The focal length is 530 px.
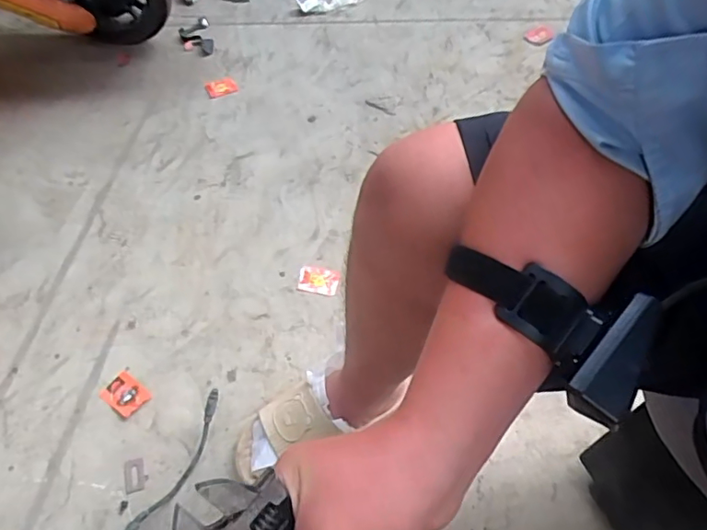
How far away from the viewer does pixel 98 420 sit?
79.9cm

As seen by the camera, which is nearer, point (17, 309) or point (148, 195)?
point (17, 309)

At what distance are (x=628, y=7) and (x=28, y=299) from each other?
96.5cm

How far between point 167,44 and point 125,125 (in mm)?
287

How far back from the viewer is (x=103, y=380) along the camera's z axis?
2.734 feet

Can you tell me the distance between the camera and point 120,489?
74.7cm

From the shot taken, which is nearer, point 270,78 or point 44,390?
point 44,390

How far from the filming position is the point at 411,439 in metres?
0.274

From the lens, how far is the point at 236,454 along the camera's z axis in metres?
0.751

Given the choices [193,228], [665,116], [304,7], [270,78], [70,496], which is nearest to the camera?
[665,116]

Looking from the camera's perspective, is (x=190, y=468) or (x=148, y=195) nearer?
(x=190, y=468)

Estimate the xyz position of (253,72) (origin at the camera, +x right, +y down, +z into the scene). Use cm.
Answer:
(-23.3, -45.0, 122.6)

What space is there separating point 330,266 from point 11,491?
58.4 centimetres

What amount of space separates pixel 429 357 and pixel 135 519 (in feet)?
1.964

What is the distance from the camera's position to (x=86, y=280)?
91.8 cm

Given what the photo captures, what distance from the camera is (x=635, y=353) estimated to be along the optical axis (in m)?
0.274

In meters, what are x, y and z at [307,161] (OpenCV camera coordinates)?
(-0.094, -0.214, 1.084)

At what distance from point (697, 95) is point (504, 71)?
1.126 m

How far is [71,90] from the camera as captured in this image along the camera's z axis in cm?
117.2

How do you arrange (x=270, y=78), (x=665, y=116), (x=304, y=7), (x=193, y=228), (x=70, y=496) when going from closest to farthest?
(x=665, y=116)
(x=70, y=496)
(x=193, y=228)
(x=270, y=78)
(x=304, y=7)

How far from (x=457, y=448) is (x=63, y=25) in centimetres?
122.3

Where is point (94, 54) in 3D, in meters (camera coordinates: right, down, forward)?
(-0.608, -0.494, 1.233)

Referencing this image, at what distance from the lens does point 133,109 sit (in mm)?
1152
